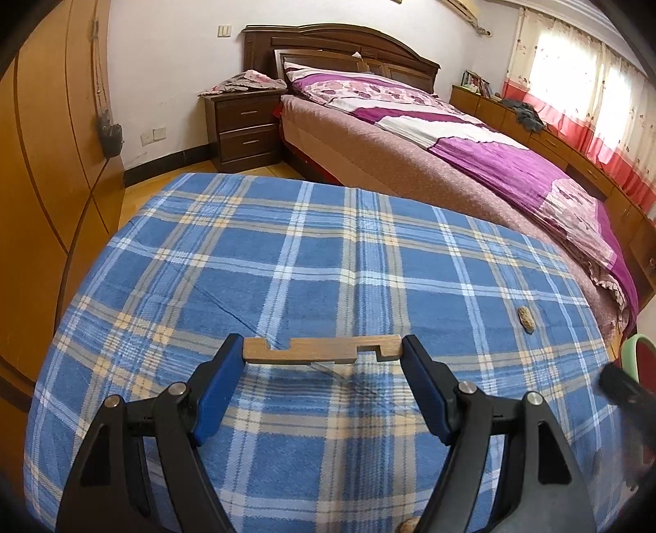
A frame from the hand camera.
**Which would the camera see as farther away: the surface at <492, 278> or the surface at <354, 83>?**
The surface at <354, 83>

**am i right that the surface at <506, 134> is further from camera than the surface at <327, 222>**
Yes

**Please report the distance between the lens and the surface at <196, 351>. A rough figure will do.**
About 13 centimetres

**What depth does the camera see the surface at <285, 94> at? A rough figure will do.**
About 128 centimetres

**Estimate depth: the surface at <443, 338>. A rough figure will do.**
About 16 centimetres

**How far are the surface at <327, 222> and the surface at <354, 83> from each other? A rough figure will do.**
About 164 centimetres

